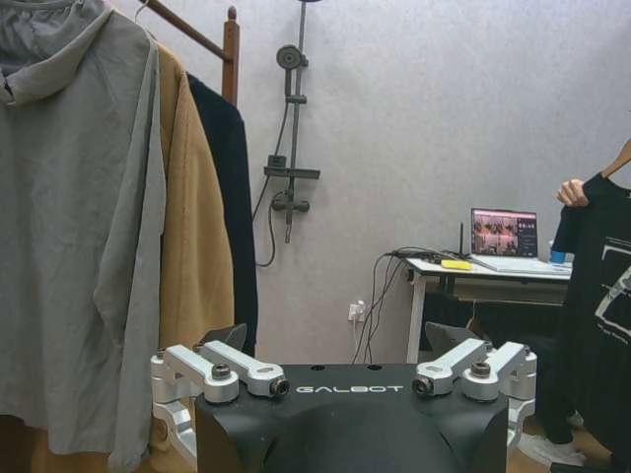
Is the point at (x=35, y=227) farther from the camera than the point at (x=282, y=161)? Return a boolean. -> false
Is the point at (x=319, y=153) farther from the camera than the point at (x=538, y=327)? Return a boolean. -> true
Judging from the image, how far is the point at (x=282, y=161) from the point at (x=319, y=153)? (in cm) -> Around 22cm.
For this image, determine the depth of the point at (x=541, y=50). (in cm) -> It's 199cm away.
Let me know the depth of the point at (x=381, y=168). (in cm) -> Its depth is about 205cm.
